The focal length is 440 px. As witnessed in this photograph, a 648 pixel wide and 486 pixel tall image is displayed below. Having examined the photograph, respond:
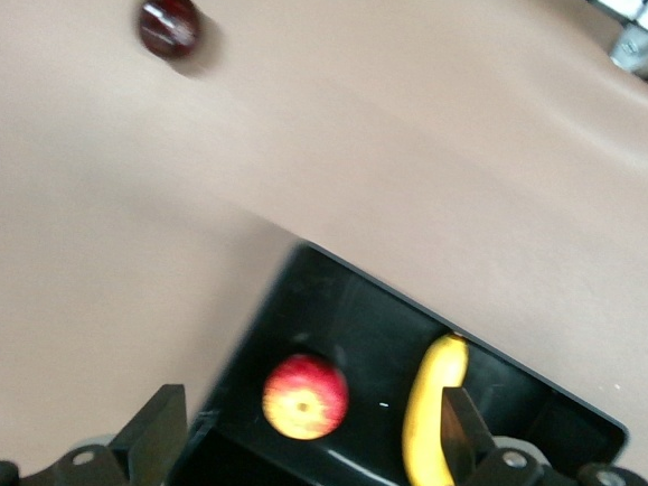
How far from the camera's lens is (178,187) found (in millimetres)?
443

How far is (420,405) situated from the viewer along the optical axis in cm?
41.4

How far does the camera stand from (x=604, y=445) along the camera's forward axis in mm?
371

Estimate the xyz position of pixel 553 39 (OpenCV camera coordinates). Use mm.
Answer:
(226, -200, 416)

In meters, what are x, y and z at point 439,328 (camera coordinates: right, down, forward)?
(0.118, 0.088, 0.440)

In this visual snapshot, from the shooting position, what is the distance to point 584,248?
0.429m

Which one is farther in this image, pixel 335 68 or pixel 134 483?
pixel 335 68

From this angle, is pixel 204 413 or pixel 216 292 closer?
pixel 204 413

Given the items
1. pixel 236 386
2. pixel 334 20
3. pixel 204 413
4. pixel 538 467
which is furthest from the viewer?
pixel 236 386

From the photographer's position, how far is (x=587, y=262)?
43.0cm

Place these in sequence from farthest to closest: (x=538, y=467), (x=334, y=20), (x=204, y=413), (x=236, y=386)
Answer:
1. (x=236, y=386)
2. (x=334, y=20)
3. (x=204, y=413)
4. (x=538, y=467)

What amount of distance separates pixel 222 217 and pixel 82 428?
0.270m

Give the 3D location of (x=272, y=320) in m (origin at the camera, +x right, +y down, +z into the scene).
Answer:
(-0.052, 0.080, 0.446)

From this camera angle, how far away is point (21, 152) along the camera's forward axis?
0.447 m

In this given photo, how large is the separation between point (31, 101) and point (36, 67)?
1.31 inches

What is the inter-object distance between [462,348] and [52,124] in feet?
1.527

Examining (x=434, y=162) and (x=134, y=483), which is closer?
(x=134, y=483)

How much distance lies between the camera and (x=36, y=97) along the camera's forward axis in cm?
44.3

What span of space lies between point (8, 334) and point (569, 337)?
1.910 ft

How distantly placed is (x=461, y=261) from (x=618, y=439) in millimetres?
203

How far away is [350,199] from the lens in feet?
1.431

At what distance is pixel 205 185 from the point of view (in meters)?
0.441

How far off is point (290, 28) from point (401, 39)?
0.360 ft
